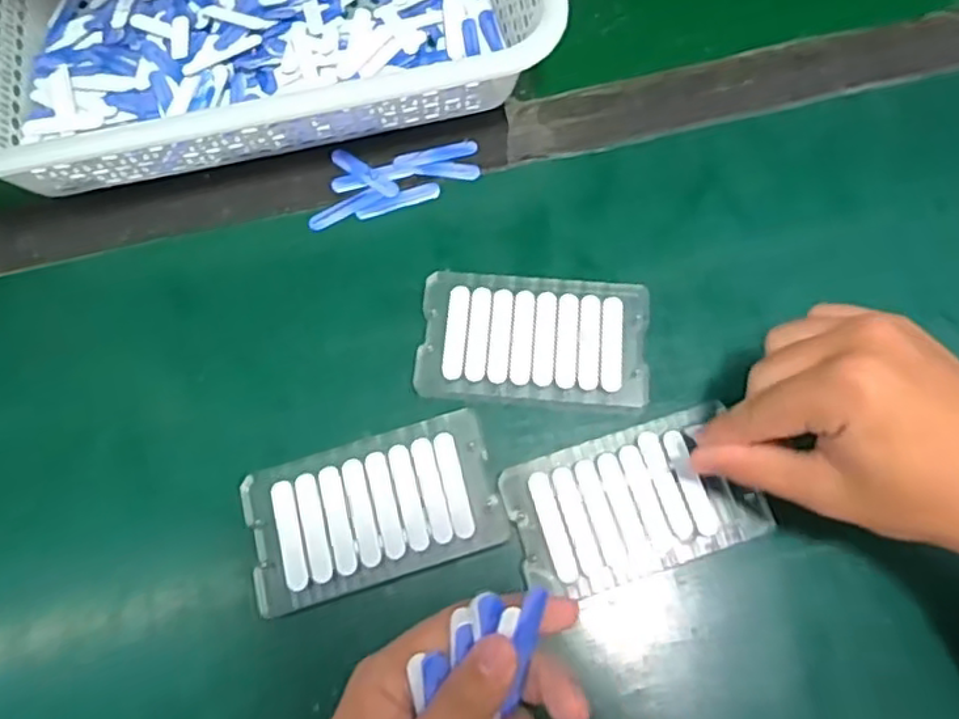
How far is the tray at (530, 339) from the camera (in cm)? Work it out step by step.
Edge pixels: (417, 351), (648, 367)
Real size ≈ 12.6 cm
Apparent size = sqrt((648 - 417)^2 + (367 - 351)^2) = 232 px
Focal length ≈ 750 px
Depth = focal length * real size / apparent size = 750 * 12.6 / 232 = 40.7 cm
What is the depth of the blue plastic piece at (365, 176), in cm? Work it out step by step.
Edge pixels: (333, 181), (399, 189)
Real size ≈ 4.0 cm
Apparent size = sqrt((399 - 333)^2 + (189 - 181)^2) = 66 px
Depth = focal length * real size / apparent size = 750 * 4.0 / 66 = 45.5 cm
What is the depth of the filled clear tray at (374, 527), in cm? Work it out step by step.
Edge pixels: (252, 574), (499, 498)
Real size ≈ 12.8 cm
Apparent size = sqrt((499 - 252)^2 + (574 - 498)^2) = 258 px
Depth = focal length * real size / apparent size = 750 * 12.8 / 258 = 37.2 cm
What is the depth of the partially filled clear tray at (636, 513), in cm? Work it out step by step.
Edge pixels: (527, 583), (768, 504)
Real size ≈ 12.6 cm
Apparent size = sqrt((768 - 527)^2 + (583 - 504)^2) = 254 px
Depth = focal length * real size / apparent size = 750 * 12.6 / 254 = 37.2 cm
